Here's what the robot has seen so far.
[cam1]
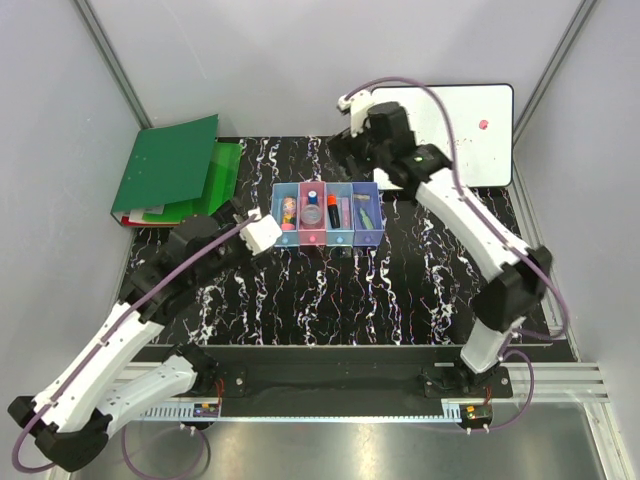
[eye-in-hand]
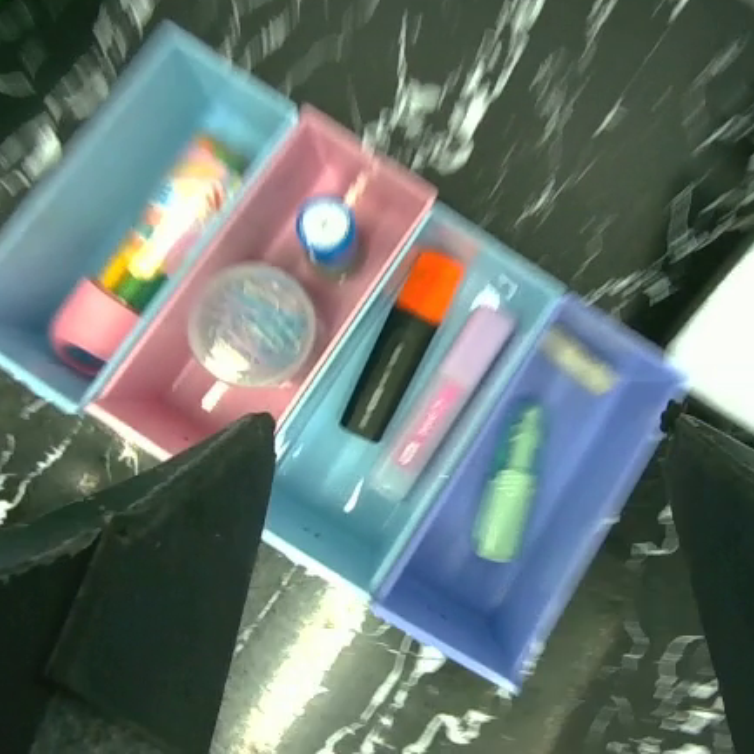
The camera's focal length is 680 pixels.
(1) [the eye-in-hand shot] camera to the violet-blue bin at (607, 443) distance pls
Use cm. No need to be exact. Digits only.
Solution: 37
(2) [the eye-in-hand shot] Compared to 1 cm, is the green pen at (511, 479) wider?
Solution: yep
